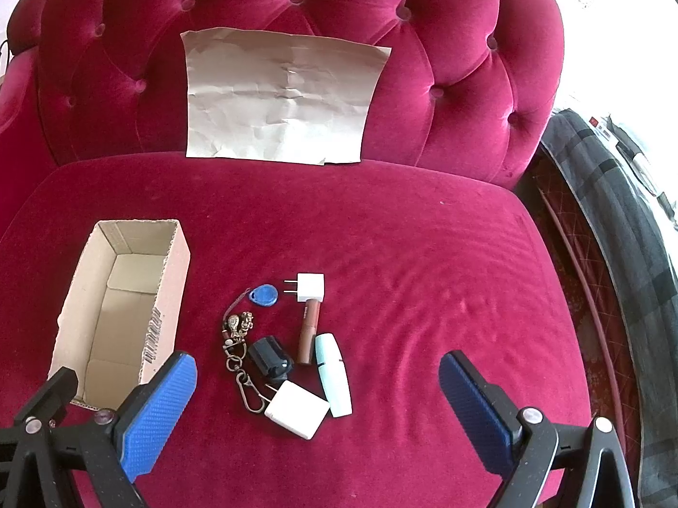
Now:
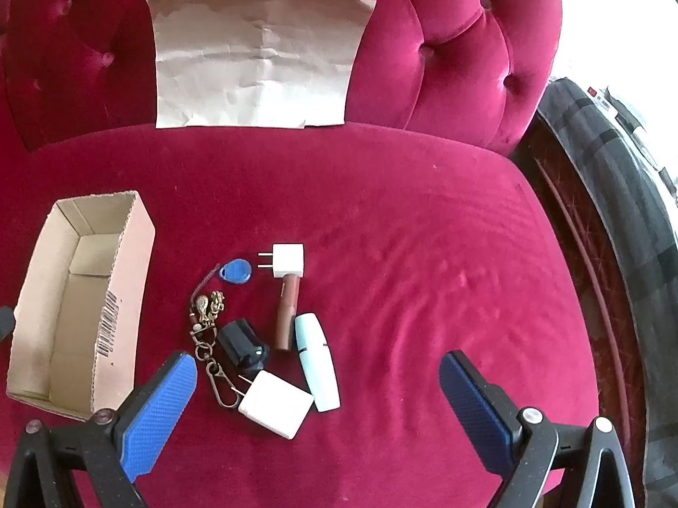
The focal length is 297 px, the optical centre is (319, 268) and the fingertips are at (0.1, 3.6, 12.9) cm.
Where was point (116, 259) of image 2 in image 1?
[161, 280]
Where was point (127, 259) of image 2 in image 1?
[170, 280]
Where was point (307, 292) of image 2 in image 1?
[326, 315]
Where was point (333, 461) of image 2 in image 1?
[345, 461]
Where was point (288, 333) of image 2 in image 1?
[309, 350]
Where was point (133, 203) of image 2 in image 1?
[175, 230]
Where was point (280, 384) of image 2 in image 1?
[301, 393]
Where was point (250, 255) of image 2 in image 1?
[277, 282]
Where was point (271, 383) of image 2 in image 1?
[293, 391]
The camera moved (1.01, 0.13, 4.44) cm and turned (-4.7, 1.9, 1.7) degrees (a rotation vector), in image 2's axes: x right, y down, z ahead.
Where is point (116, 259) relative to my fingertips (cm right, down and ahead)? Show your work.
Match in image 1: (161, 280)
Lens distortion: too large to triangulate
Depth by eye ≈ 20.2 cm
Right of the camera ≈ -16.7 cm
Down from the camera ≈ -0.7 cm
Offset = (right, down, depth) - fingertips = (-16.7, -0.7, 20.2) - (0.1, 3.6, 12.9) = (-16.8, -4.3, 7.3) cm
Is that point where the fingertips would close? no
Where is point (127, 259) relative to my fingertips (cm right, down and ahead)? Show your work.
Match in image 1: (170, 280)
Lens distortion: too large to triangulate
Depth by eye ≈ 22.1 cm
Right of the camera ≈ -16.9 cm
Down from the camera ≈ -0.8 cm
Offset = (right, down, depth) - fingertips = (-16.9, -0.8, 22.1) - (0.1, 3.6, 12.9) = (-17.0, -4.4, 9.2) cm
Is that point where the fingertips would close? no
